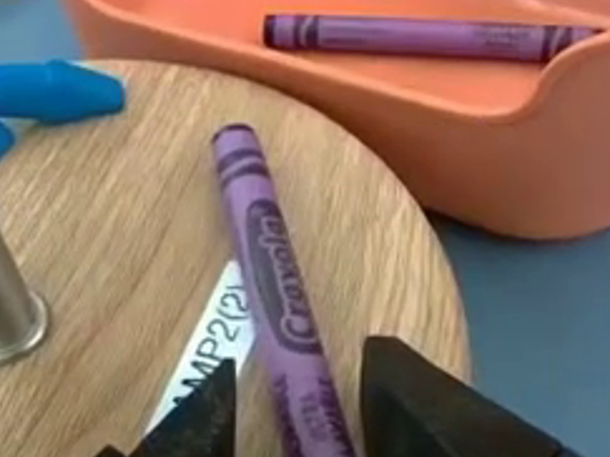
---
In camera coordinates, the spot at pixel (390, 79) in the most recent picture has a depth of 8.0 inches.
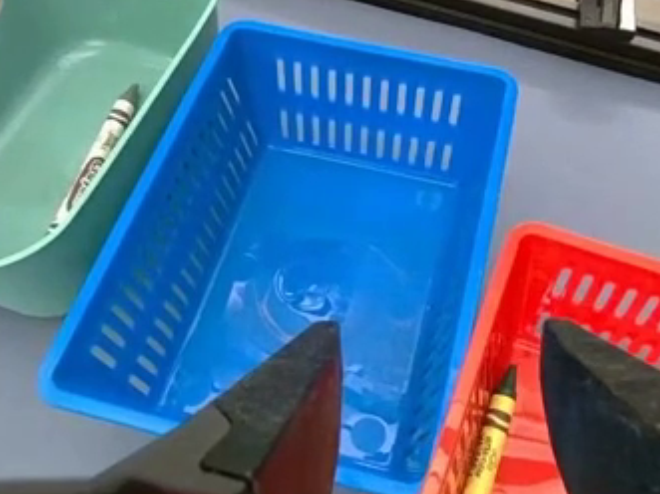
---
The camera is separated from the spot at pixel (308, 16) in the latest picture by 13.1 inches.
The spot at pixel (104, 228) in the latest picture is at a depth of 8.9 inches.
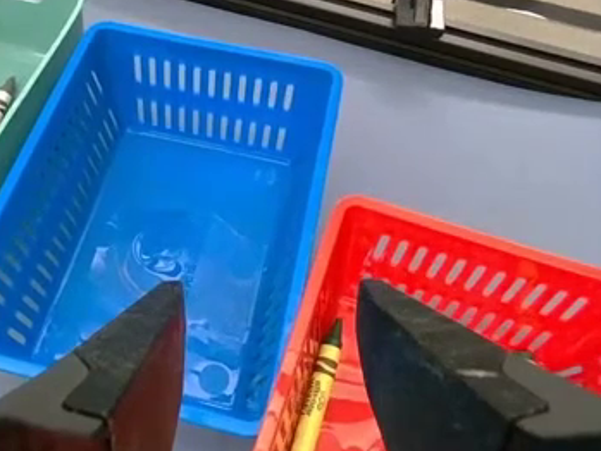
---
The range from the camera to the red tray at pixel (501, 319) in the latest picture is 9.0 inches.
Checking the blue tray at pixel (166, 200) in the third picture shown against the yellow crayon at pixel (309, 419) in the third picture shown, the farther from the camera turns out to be the blue tray.
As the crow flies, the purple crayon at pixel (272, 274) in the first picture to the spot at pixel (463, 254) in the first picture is 2.5 inches.
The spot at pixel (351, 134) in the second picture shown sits 10.6 inches from the camera.
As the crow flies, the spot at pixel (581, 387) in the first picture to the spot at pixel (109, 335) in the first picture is 3.3 inches.
